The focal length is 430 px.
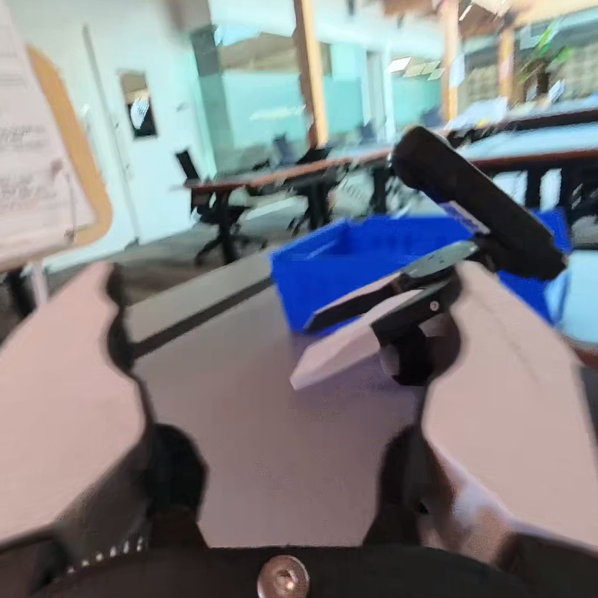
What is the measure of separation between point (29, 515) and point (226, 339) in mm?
493

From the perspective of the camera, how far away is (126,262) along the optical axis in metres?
4.440

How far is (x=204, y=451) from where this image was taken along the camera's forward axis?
1.131ft

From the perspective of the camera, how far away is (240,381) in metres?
0.440

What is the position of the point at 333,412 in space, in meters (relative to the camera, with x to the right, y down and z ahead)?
(0.028, 0.097, 0.373)

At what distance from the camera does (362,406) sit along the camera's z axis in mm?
375

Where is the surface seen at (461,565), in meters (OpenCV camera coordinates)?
(0.019, 0.032, 0.052)

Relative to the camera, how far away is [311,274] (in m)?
0.477

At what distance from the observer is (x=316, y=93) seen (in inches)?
185.22

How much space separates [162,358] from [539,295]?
403 mm

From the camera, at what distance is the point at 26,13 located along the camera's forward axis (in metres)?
4.045

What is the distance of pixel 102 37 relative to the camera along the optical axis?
4.650 meters

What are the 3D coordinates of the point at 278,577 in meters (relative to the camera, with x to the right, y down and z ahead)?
(-0.003, 0.033, 0.052)

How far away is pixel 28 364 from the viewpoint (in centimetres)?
8.4
